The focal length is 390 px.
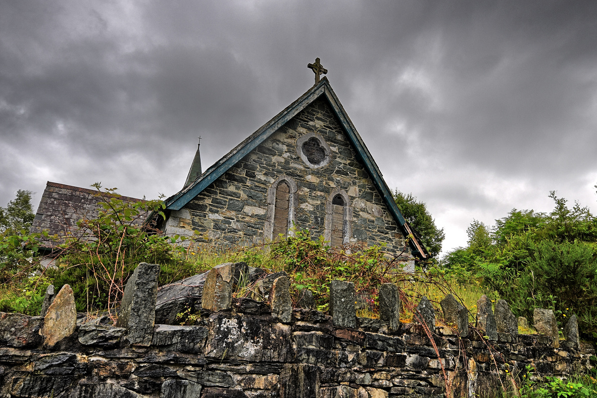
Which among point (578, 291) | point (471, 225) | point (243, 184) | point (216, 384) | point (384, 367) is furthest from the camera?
point (471, 225)

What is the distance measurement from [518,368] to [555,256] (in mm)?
2763

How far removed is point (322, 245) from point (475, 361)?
408cm

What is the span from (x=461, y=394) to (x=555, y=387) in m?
1.74

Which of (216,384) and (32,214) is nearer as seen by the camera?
(216,384)

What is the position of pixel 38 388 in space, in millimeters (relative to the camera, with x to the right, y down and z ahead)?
(-1742, 1283, 2761)

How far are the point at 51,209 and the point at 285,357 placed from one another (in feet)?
36.8

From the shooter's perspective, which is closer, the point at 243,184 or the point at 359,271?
the point at 359,271

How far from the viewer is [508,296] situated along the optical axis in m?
7.53

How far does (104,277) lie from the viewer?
15.5 ft

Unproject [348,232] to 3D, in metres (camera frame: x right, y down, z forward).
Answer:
(1.43, 0.94, 11.00)

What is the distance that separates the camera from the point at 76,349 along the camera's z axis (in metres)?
2.93

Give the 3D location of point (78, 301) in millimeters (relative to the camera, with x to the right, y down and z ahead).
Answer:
(-2382, 1125, 4448)

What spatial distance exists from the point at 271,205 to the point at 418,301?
5.94 m

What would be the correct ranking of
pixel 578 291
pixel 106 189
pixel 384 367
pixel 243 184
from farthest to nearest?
pixel 243 184 > pixel 578 291 > pixel 106 189 > pixel 384 367

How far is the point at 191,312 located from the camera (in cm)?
351

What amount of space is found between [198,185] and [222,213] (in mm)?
921

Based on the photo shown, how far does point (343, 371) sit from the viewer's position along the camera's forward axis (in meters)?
3.84

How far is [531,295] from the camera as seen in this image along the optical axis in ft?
23.0

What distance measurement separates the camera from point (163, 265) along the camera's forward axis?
5.34 meters

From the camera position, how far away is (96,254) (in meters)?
4.87

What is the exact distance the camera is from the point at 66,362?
9.41 feet

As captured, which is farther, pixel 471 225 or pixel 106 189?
pixel 471 225
